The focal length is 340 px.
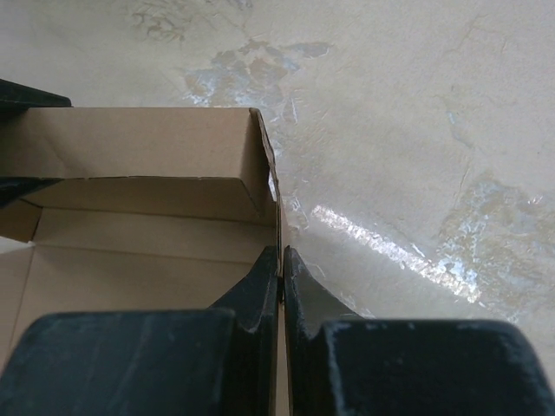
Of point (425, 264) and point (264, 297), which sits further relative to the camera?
point (425, 264)

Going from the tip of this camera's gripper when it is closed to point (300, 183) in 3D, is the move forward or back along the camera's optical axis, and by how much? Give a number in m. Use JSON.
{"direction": "forward", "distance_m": 0.100}

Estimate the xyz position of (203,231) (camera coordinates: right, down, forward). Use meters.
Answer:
(-0.059, 0.013, 0.247)

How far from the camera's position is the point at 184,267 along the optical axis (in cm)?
24.5

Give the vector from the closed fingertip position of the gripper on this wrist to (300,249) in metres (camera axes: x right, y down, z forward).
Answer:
(0.013, 0.008, 0.093)

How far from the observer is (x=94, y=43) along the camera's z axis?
28.5cm

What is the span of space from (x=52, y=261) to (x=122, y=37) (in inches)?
7.50

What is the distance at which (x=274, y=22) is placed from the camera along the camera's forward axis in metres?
0.27

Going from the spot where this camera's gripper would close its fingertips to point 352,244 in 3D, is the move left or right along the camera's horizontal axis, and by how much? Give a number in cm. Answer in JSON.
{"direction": "right", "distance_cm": 4.9}

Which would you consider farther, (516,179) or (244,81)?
(244,81)

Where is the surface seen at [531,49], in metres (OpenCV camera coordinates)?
(0.180, -0.119, 0.246)

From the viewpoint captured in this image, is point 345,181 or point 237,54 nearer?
point 345,181

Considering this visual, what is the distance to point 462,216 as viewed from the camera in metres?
0.23

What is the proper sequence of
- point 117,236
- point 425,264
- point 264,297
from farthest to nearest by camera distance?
point 117,236 > point 425,264 > point 264,297

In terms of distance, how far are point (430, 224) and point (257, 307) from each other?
0.19 meters

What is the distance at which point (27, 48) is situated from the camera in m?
0.29

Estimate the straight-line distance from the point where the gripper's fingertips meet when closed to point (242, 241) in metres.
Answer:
0.10

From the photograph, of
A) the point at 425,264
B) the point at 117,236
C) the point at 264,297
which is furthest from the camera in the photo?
the point at 117,236

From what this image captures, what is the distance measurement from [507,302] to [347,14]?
240 millimetres

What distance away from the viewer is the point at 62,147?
0.13 m

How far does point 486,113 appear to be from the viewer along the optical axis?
0.24 metres

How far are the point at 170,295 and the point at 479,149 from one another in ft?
0.80

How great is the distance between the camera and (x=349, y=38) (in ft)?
0.86

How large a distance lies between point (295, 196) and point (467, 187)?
12.1 centimetres

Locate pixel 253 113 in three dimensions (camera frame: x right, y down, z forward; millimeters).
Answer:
(-12, -38, 128)

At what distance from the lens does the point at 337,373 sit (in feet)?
0.10

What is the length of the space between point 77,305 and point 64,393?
0.26 meters
